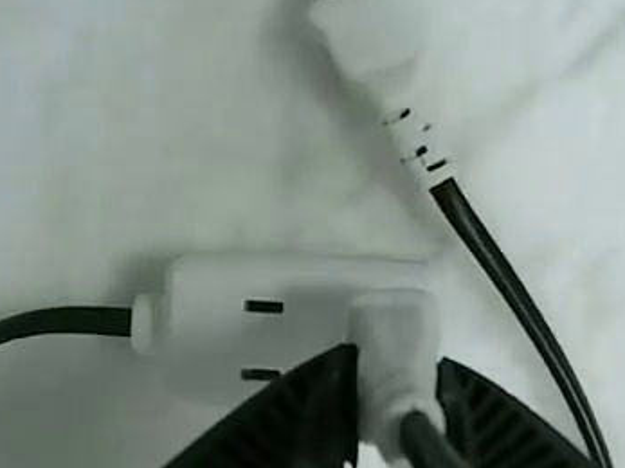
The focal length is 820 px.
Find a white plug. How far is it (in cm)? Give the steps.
Pixel: (368, 24)
Opposite edges: (344, 77), (423, 34)
Size in the image = sqrt((423 - 344)^2 + (77 - 34)^2) = 90 px
Physical size ≈ 1.7 cm
Depth = focal length * physical size / size in the image = 820 * 1.7 / 90 = 15.5 cm
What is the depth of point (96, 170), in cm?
16.1
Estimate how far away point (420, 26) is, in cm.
15.3
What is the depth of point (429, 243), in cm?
16.2
